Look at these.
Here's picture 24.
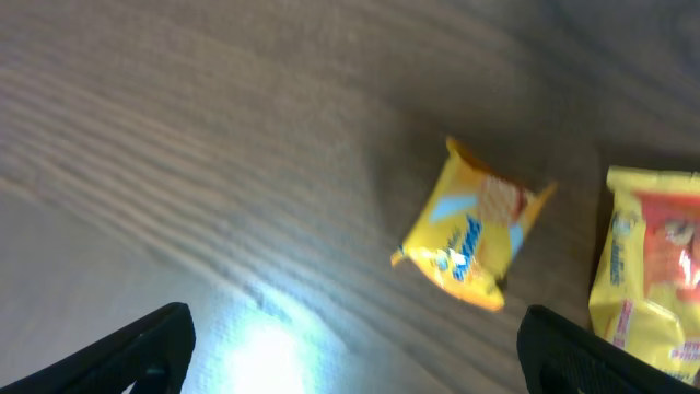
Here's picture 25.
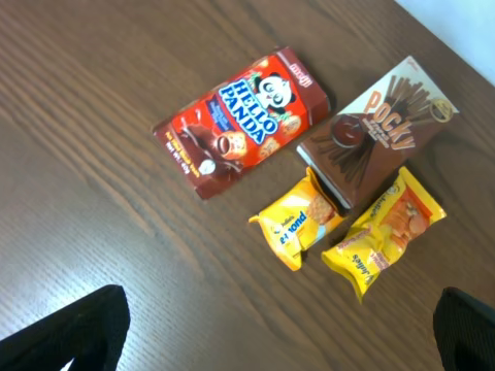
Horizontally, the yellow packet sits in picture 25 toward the right.
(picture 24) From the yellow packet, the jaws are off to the left as seen in the photo.
